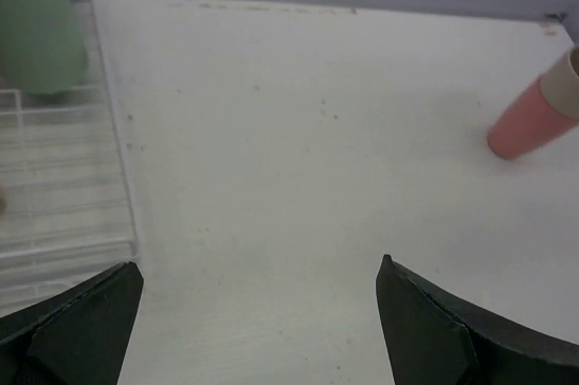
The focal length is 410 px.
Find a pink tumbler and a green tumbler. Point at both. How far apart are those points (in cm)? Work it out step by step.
Pink tumbler: at (572, 90), depth ≈ 45.9 cm
Green tumbler: at (33, 32), depth ≈ 34.2 cm
Offset in the image plane ≈ 53.7 cm
Depth offset = 45.9 − 34.2 = 11.7 cm
Total distance = √(offset in the image plane² + depth offset²) = √(53.7² + 11.7²) = 55.0 cm
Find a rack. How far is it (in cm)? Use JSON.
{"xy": [54, 150], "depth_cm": 42.5}
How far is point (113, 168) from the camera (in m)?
0.434
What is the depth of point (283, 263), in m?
0.437
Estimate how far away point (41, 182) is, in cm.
40.8
